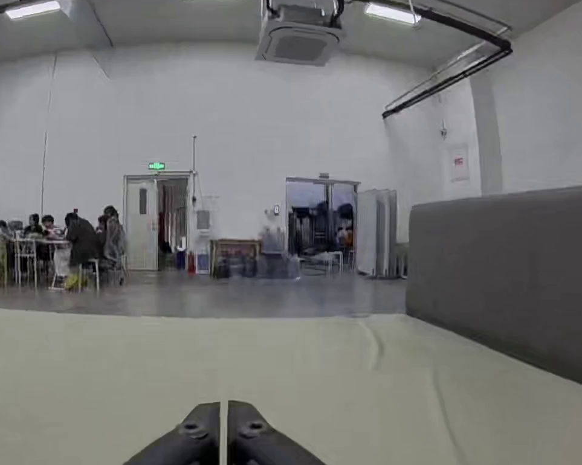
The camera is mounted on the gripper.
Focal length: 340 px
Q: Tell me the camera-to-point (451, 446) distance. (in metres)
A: 0.5 m.
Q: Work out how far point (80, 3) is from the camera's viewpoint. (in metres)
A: 4.4 m.
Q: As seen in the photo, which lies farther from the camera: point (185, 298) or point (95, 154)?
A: Point (95, 154).
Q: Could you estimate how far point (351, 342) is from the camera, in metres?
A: 1.1 m.
